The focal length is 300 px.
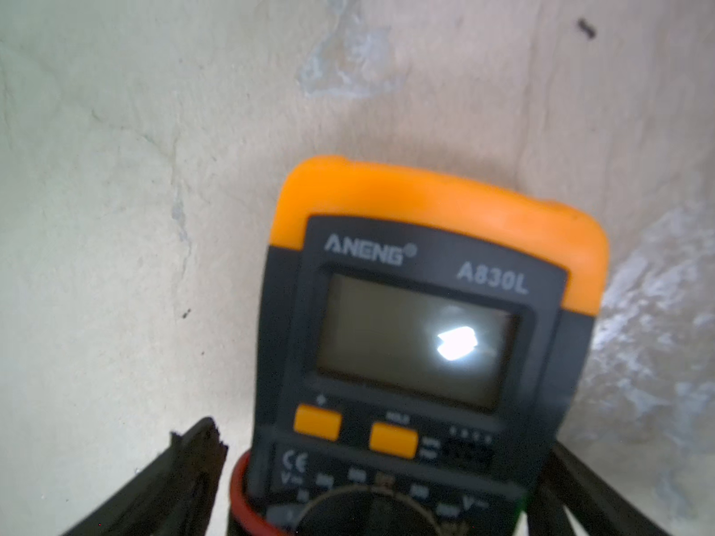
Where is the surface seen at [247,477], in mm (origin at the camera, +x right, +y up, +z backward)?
(-27, -49, -76)

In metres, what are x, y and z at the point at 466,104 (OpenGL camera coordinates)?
(0.032, 0.044, -0.086)

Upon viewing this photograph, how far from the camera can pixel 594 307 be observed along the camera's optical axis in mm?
61

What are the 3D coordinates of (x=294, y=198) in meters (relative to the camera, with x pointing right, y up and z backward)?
(-0.014, 0.014, -0.066)

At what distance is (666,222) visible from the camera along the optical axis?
0.077m

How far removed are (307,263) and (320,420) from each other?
0.034 meters

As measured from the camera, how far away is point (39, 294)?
0.151m

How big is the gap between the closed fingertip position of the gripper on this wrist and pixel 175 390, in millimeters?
93

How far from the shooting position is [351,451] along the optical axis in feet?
0.232

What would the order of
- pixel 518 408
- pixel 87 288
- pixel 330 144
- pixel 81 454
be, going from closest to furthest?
1. pixel 518 408
2. pixel 330 144
3. pixel 87 288
4. pixel 81 454

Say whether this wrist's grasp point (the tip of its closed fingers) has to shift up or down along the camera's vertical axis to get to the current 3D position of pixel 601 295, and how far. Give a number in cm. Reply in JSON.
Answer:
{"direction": "up", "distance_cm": 4.5}

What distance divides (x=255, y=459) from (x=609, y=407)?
3.98 inches

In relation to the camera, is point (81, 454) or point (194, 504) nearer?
point (194, 504)

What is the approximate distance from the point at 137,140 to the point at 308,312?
0.350 ft

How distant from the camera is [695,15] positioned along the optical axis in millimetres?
69

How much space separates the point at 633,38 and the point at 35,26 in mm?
209

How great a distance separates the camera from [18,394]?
0.556 feet

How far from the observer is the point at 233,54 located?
10.2cm

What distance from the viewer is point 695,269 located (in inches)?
3.04

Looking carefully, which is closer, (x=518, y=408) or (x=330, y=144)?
(x=518, y=408)

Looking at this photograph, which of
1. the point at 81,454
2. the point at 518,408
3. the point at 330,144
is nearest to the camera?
the point at 518,408

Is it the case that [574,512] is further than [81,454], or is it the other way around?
[81,454]

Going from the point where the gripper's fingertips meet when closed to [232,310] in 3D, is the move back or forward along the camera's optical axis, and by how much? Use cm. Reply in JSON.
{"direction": "forward", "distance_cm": 2.5}

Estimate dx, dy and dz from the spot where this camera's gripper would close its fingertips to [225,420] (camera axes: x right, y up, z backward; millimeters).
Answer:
(-59, -11, -35)

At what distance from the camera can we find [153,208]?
0.123 metres

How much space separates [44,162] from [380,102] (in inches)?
5.96

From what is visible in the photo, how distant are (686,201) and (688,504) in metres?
0.082
